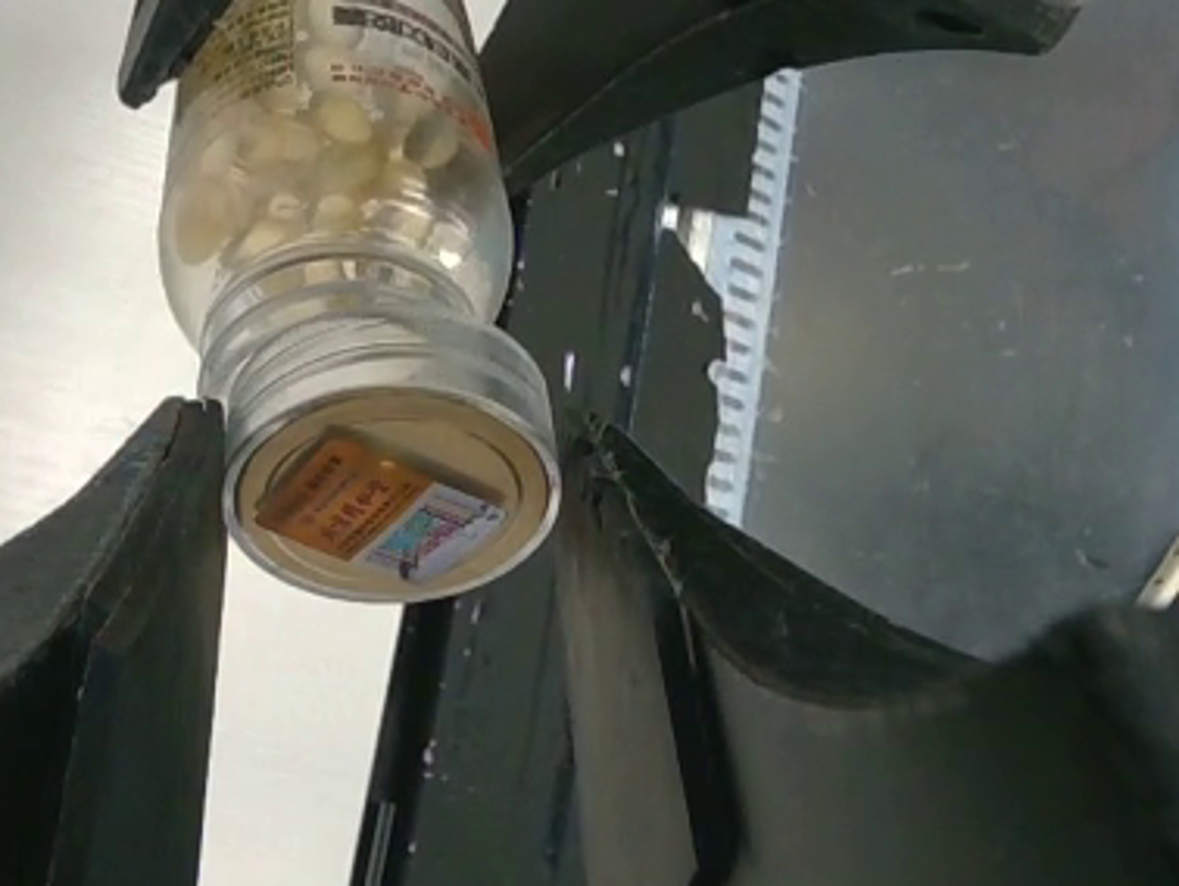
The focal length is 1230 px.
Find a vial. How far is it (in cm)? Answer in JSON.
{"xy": [335, 219], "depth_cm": 15.8}
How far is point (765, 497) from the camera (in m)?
0.489
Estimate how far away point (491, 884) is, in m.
0.059
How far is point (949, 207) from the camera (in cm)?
57.4
